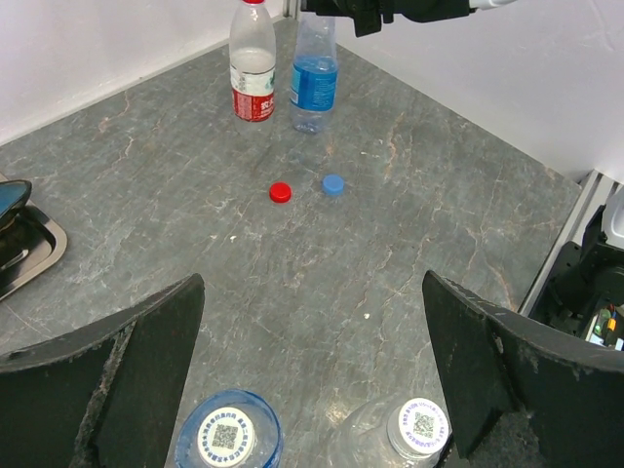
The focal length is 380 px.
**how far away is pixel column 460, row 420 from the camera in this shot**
11.2 centimetres

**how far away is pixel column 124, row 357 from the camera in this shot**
8.8 centimetres

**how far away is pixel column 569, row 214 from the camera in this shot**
62.6 centimetres

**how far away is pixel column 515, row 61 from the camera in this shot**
66.9 centimetres

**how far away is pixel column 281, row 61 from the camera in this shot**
75.5 centimetres

